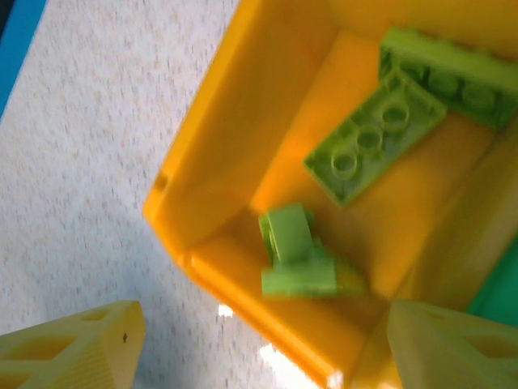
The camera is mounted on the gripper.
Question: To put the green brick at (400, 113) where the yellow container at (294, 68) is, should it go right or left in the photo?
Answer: left

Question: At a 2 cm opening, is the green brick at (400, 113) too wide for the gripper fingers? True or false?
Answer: true

